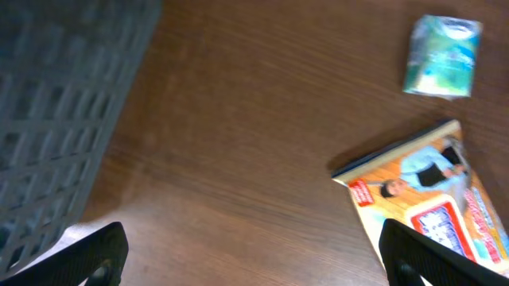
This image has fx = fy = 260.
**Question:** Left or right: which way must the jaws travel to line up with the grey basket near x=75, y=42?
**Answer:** Left.

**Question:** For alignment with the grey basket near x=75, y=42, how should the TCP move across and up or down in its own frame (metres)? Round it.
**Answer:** 0.13 m left, 0.06 m up.

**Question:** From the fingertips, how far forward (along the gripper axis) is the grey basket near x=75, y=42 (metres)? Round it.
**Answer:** 0.12 m.

